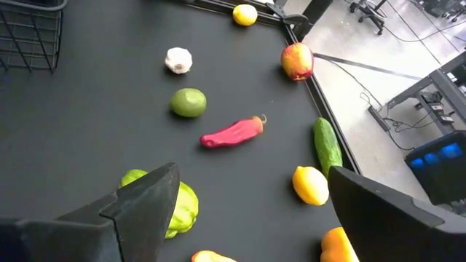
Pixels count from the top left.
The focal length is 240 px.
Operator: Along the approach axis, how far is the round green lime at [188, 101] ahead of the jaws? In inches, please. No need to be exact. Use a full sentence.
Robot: In the pointing direction, the distance still to close between the jaws and the round green lime at [188, 101] is 11 inches.
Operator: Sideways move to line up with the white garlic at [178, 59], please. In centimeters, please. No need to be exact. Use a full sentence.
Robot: The sideways correction needed to align the end effector with the white garlic at [178, 59] is 11 centimeters to the left.
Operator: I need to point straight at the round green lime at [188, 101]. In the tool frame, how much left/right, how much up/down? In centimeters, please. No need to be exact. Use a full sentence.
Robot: In the gripper frame, pointing the fingers straight at the round green lime at [188, 101] calls for a shift of 9 centimeters to the left and 3 centimeters down.
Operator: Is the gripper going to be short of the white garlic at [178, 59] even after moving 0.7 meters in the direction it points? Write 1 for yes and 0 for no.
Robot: 0
